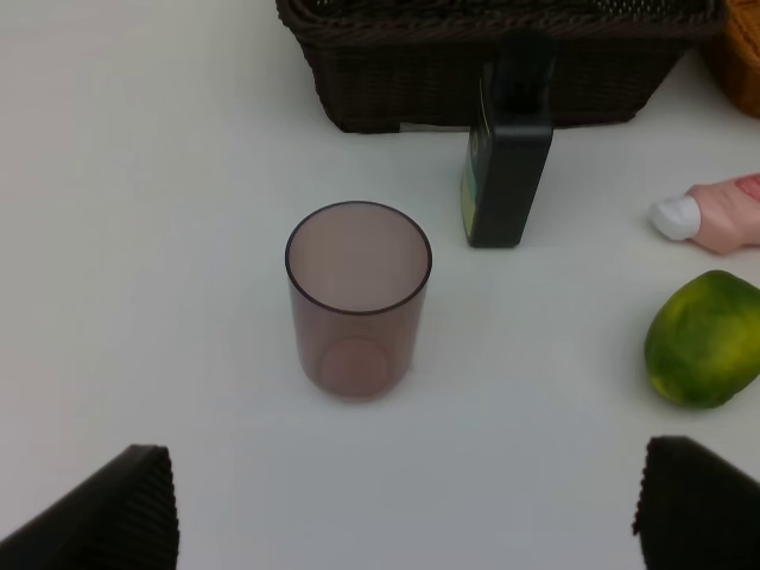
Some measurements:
Wider than 10 centimetres? I mean the cup near [358, 298].
No
So how far is the dark green bottle near [511, 156] from the cup near [358, 298] (centimeters)? Round it. Digits only.
13
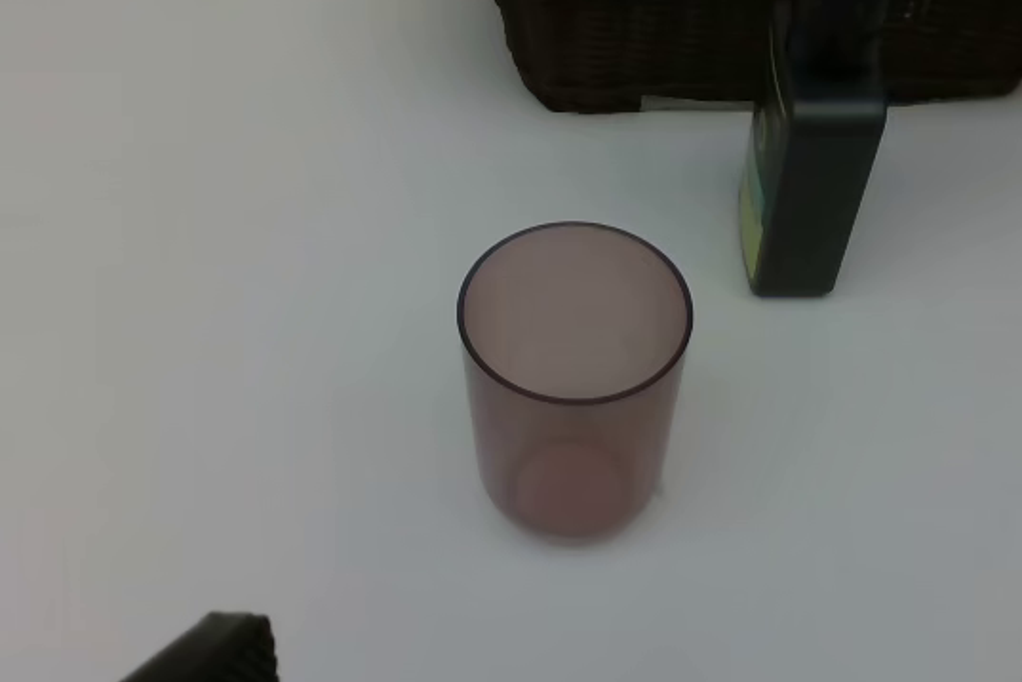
So how far is the bottle near [817, 166] from the cup near [573, 378] (centimeters)? Round it. Digits only.
11
